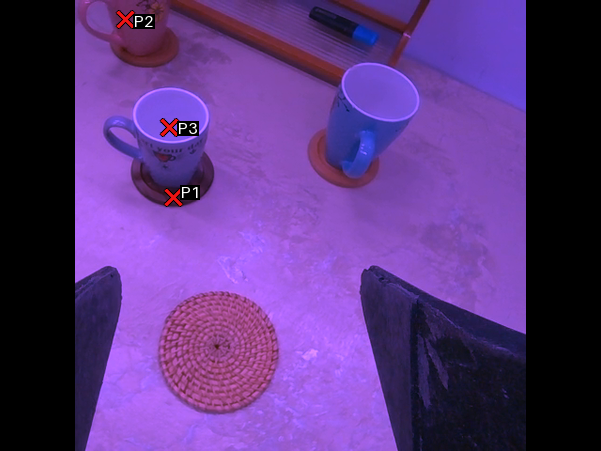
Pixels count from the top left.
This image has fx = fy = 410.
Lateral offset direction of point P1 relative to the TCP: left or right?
left
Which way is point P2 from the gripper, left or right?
left
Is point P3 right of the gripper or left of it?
left
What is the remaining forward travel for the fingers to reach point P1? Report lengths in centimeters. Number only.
21.6
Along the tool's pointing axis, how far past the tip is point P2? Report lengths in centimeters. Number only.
40.7
